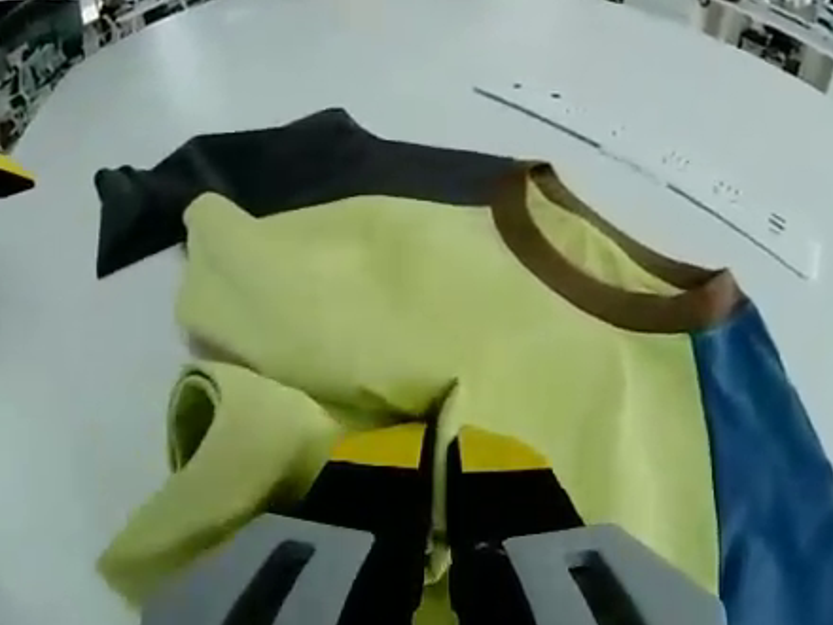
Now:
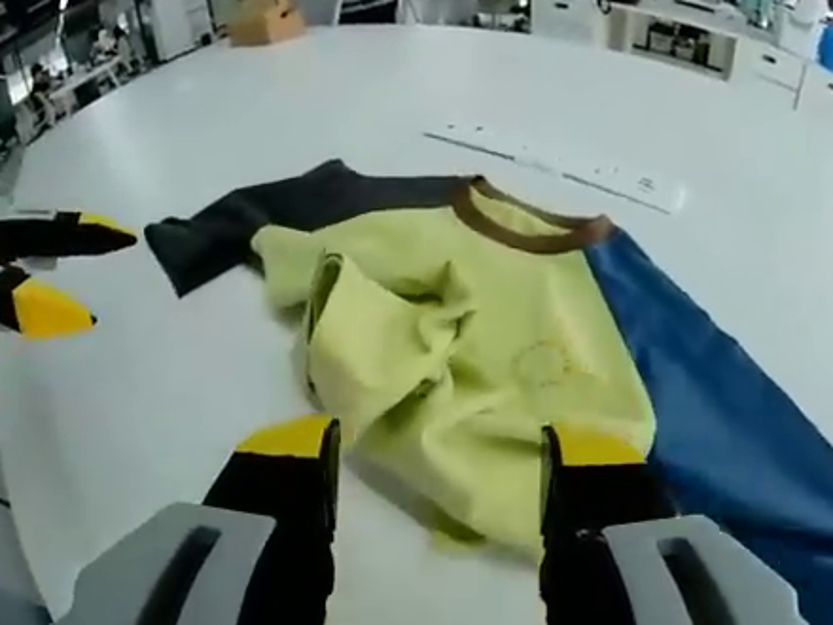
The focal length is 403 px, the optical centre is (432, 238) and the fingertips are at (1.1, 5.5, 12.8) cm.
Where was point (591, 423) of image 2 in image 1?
out of view
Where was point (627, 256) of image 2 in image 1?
[754, 355]
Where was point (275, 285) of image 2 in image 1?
[189, 287]
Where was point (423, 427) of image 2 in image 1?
out of view
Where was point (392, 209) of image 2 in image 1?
[398, 197]
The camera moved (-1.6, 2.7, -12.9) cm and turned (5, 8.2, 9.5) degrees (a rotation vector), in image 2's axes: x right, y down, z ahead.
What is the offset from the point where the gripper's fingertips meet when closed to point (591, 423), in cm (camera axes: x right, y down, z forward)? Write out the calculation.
Same point in image 1: out of view, so can't triangulate
Depth ≈ 16.6 cm
Right of the camera ≈ 7.5 cm
Down from the camera ≈ 8.8 cm
Offset = (right, down, depth) − fingertips = (7.5, 8.8, 16.6) − (1.1, 5.5, 12.8) = (6.4, 3.3, 3.8) cm
Between the fingers? no
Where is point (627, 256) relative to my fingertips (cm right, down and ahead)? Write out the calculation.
Same point in image 1: (754, 355)
Lens distortion: too large to triangulate
Depth ≈ 27.2 cm
Right of the camera ≈ 14.4 cm
Down from the camera ≈ 1.3 cm
Offset = (right, down, depth) − fingertips = (14.4, 1.3, 27.2) − (1.1, 5.5, 12.8) = (13.3, -4.2, 14.4) cm
Between the fingers? no
